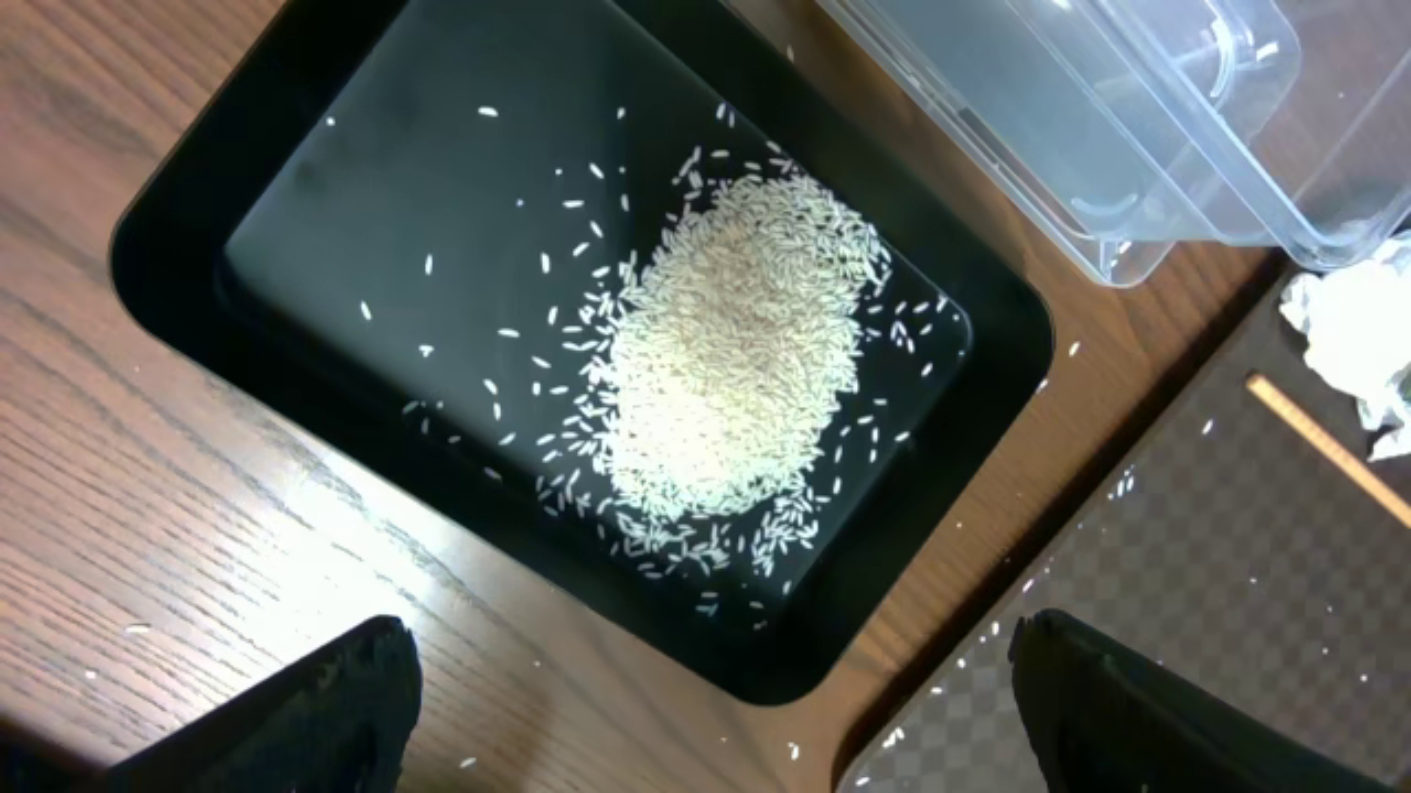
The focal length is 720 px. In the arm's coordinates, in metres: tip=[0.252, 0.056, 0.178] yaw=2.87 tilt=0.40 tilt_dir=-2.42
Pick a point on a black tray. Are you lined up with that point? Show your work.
Black tray: pixel (340, 172)
Spot straight below the gripper: (596, 427)
Error right in the image ~ -0.088 m
Error up in the image ~ 0.092 m
Image right, in the arm's axes = (cos(yaw), sin(yaw)) = (cos(2.87), sin(2.87)) = (-0.963, 0.268)
Image up, in the arm's axes = (-sin(yaw), cos(yaw)) = (-0.268, -0.963)
Move = error right * image right + error up * image up = -0.088 * (-0.963, 0.268) + 0.092 * (-0.268, -0.963) = (0.060, -0.112) m
New position = tip + move = (0.252, 0.056) + (0.060, -0.112) = (0.312, -0.056) m
Distance to move = sqrt(0.060**2 + (-0.112)**2) = 0.127 m
Lined up (within 0.02 m)? 0.127 >= 0.02, so no
